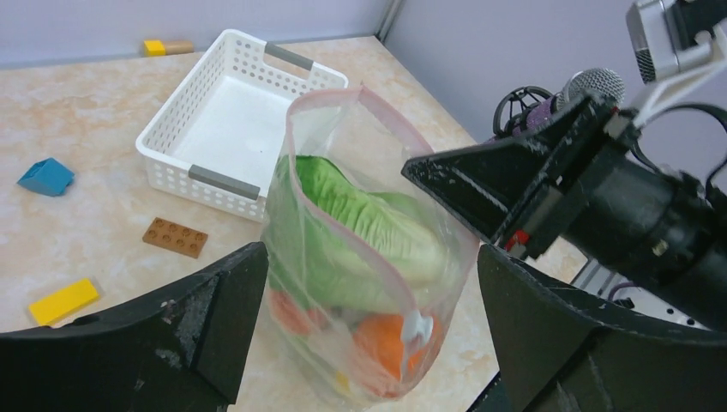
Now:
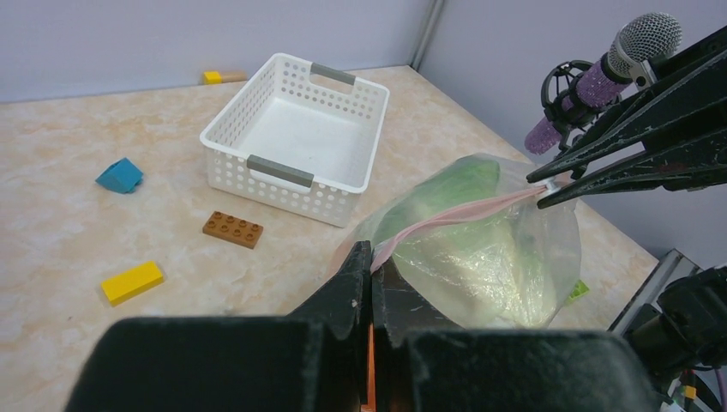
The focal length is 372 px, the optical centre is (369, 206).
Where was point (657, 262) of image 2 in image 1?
[586, 261]
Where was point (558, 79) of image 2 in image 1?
[512, 104]
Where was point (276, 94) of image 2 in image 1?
[227, 73]
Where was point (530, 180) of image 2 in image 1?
moved
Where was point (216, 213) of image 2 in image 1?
[157, 220]
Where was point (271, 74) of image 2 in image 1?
[220, 53]
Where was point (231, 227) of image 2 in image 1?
[174, 237]
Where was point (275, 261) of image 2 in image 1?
hidden
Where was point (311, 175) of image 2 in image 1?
[257, 188]
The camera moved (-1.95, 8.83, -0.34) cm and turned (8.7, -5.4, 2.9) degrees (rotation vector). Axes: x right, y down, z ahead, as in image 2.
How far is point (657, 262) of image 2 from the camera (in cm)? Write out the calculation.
In image 1: (586, 261)
Lens distortion: small
With the camera's turn undone = (586, 261) rotated by (-8.7, 5.4, -2.9) degrees = (649, 313)
Parallax in y = 313 − 262 = 51 px
Pixels from centre = 313 − 206 = 107 px
Depth = (focal length × move down − pixels from centre × move ahead) ÷ parallax = (372 × 8.83 − 107 × (-0.34)) ÷ 51 = (3284.76 − (-36.38)) ÷ 51 = 3321.14 ÷ 51 = 65.1 cm
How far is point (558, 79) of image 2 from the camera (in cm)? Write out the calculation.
In image 1: (512, 104)
Lens distortion: small
With the camera's turn undone = (512, 104) rotated by (-8.7, 5.4, -2.9) degrees = (545, 152)
Parallax in y = 152 − 79 = 73 px
Pixels from centre = 152 − 206 = -54 px
Depth = (focal length × move down − pixels from centre × move ahead) ÷ parallax = (372 × 8.83 − (-54) × (-0.34)) ÷ 73 = (3284.76 − 18.36) ÷ 73 = 3266.4 ÷ 73 = 44.7 cm
